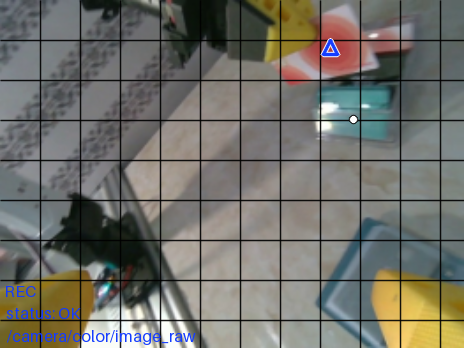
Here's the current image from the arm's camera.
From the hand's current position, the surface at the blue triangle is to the right.
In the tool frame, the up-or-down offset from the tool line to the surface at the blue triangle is 2.7 inches up.
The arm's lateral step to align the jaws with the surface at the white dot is 5.7 inches right.
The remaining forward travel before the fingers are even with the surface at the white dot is 10.3 inches.
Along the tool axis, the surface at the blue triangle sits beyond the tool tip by 6.4 inches.
